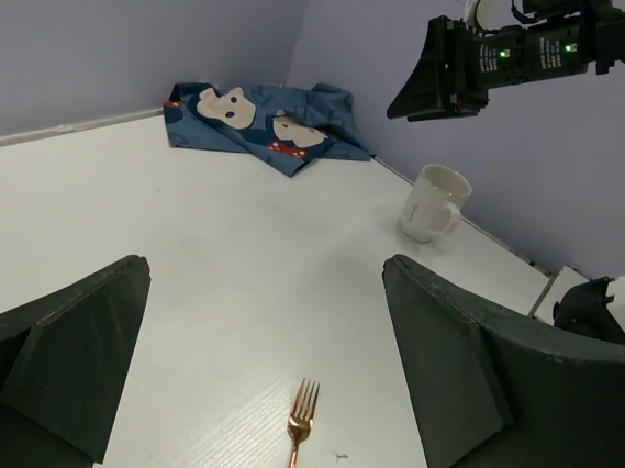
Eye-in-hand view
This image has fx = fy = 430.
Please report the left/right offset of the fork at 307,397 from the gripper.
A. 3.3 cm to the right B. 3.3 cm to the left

A

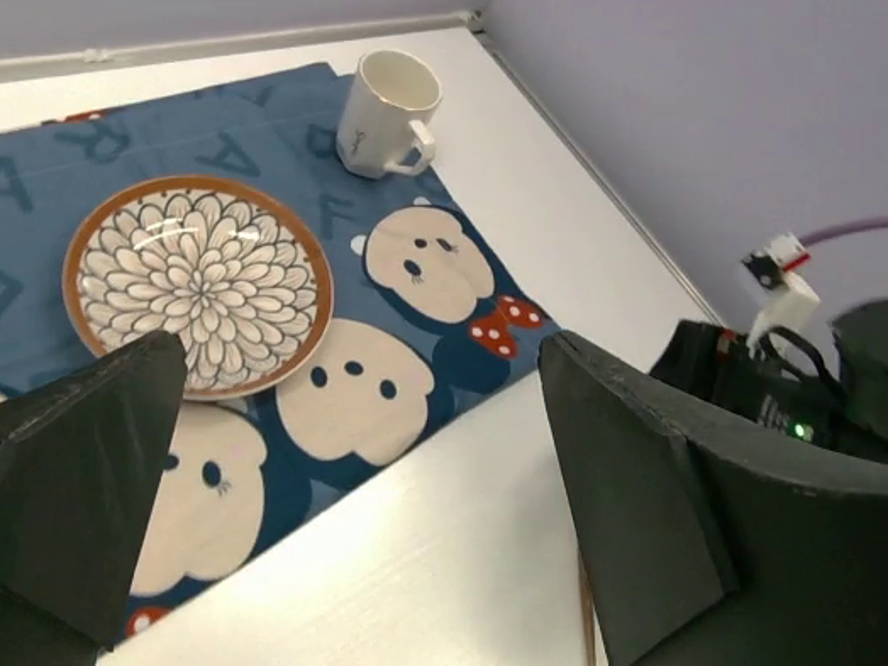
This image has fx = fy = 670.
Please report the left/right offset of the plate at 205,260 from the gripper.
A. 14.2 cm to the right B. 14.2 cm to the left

B

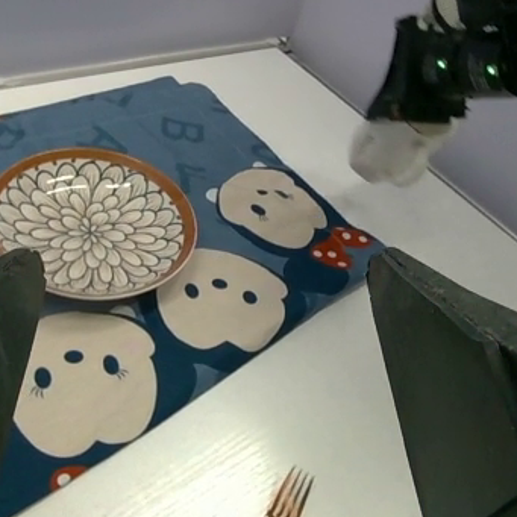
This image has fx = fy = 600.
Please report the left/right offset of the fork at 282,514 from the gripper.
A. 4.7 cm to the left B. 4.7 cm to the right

B

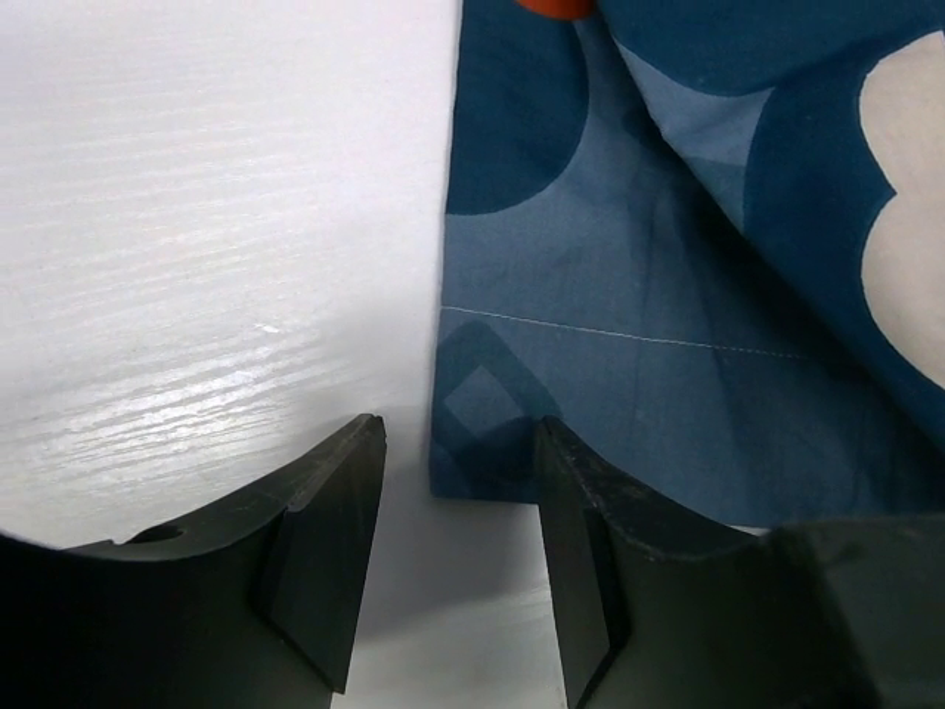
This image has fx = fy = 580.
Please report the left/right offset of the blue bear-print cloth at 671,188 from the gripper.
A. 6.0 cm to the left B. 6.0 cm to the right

B

